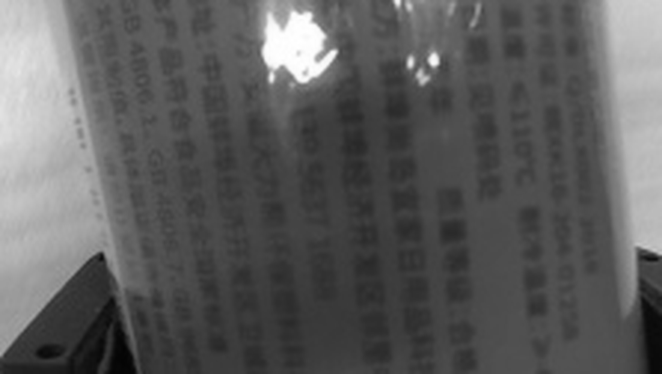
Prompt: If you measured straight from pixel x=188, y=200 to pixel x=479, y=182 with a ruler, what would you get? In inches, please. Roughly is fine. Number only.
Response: 1

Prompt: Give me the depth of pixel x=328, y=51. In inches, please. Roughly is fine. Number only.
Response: 2

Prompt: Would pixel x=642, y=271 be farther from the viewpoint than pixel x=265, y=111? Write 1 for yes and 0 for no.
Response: 1

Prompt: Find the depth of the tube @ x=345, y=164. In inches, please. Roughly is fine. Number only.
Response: 2

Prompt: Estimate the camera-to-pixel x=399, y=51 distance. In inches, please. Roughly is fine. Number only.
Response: 2

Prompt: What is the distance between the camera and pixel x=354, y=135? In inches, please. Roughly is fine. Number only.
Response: 2

